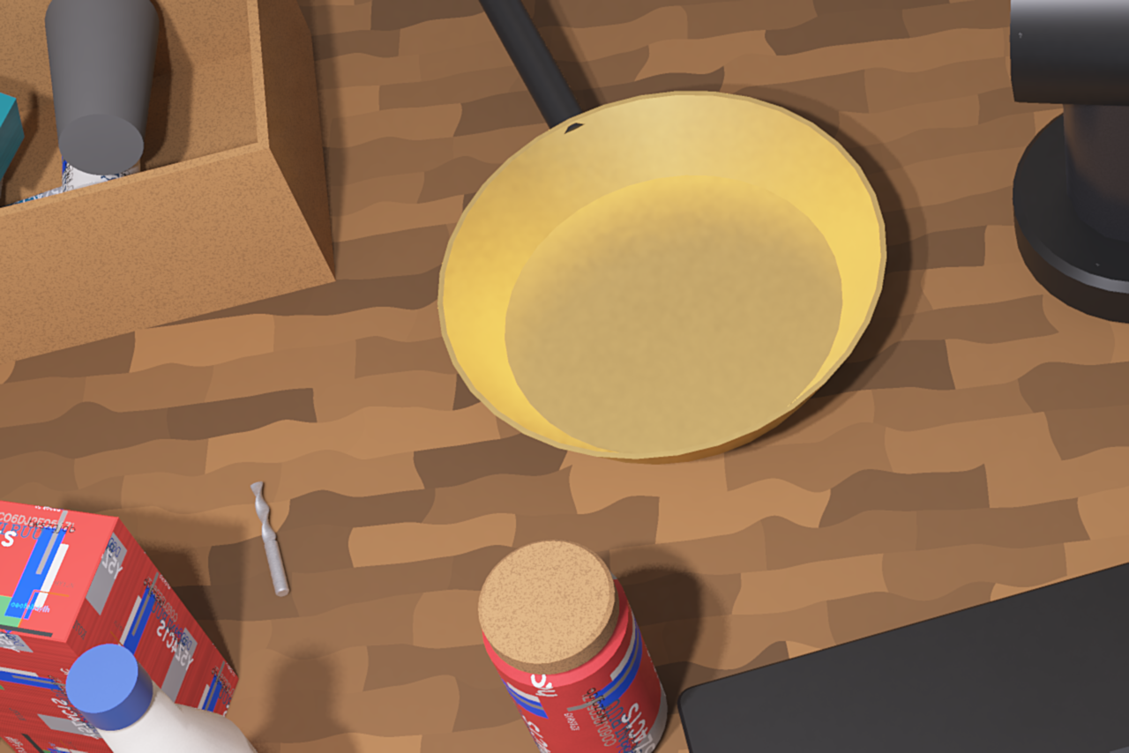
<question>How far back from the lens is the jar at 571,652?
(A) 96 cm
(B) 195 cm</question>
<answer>(A) 96 cm</answer>
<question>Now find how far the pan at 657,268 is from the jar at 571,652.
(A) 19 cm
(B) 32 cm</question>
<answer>(B) 32 cm</answer>
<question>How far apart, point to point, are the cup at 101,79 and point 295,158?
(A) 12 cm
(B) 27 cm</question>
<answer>(A) 12 cm</answer>
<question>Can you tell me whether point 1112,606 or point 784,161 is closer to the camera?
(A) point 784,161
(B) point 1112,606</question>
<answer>(B) point 1112,606</answer>
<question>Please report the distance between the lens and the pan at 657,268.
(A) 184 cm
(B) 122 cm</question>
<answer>(B) 122 cm</answer>
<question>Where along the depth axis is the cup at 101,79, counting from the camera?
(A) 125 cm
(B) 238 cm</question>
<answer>(A) 125 cm</answer>
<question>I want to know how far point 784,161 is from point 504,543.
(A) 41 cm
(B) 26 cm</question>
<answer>(B) 26 cm</answer>
